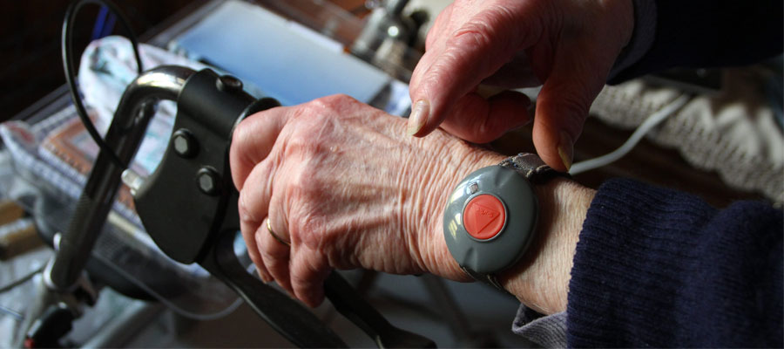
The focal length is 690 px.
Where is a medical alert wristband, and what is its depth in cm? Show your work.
Location: (494, 215)
Opposite edges: (464, 270), (529, 154)
Apparent span = √((529 − 464)² + (270 − 154)²) = 133 px
Real span ≈ 5.2 cm
Distance from the camera = focal length × real span / apparent span = 690 × 5.2 / 133 = 27.0 cm
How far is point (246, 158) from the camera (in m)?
0.329
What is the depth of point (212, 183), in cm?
33.1
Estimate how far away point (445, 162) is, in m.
0.312
